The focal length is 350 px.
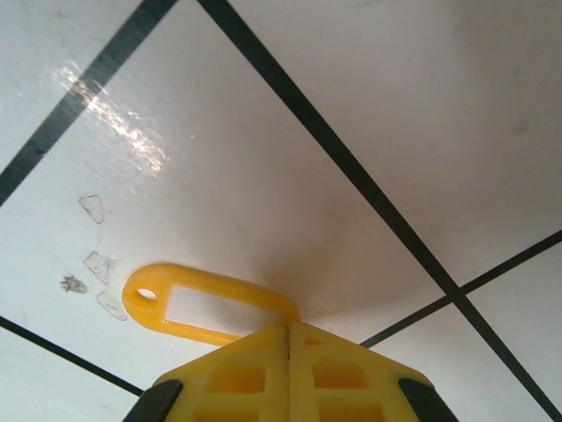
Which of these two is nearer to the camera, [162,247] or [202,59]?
[202,59]

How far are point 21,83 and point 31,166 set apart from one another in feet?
0.057

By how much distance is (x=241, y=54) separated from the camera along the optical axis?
0.209 ft

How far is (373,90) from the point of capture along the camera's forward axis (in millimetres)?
68

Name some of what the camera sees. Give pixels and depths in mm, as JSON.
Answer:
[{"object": "flat yellow key tag", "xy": [197, 304], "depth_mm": 96}]

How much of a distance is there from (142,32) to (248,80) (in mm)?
20

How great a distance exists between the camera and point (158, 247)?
0.085 metres

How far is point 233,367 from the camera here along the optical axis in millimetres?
70

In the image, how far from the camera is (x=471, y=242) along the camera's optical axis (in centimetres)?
8.9

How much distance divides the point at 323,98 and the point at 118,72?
39 mm

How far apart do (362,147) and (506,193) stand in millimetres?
38

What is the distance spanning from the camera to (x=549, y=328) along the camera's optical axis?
10.8cm

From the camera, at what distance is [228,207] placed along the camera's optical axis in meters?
0.080

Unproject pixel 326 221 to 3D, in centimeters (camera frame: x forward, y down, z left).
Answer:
(8.4, 0.2, -1.1)

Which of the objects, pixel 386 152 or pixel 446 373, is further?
pixel 446 373

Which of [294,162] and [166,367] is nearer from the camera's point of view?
[294,162]

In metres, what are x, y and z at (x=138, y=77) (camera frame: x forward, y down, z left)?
(0.065, -0.026, 0.027)

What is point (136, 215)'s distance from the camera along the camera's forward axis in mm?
81
